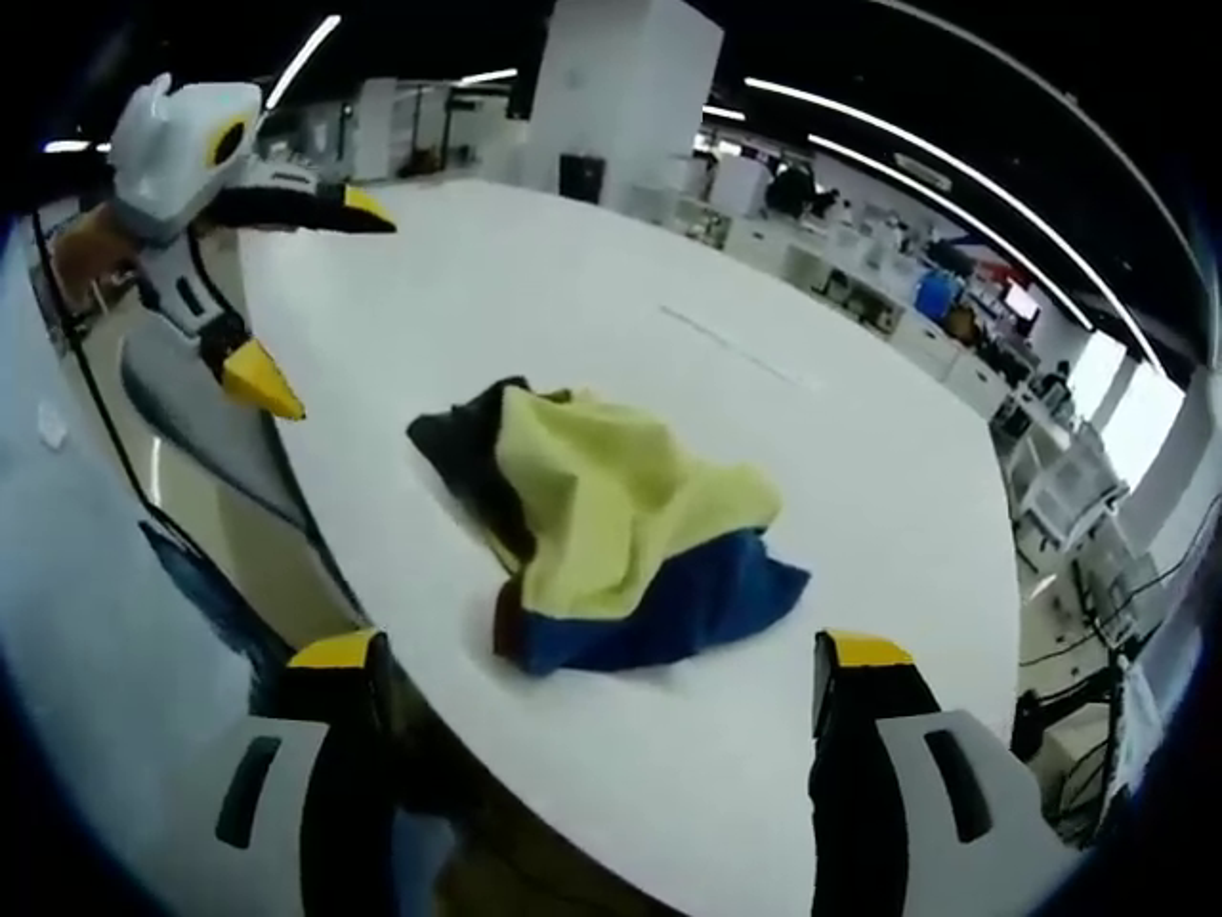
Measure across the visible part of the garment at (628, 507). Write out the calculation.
Real span: about 18.9 cm
Edges: (500, 558), (738, 464)
Span in the image = sqrt((738 - 500)^2 + (558 - 464)^2) = 256 px
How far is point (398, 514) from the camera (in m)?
0.275
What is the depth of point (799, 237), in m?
2.128
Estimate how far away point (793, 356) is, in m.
0.616
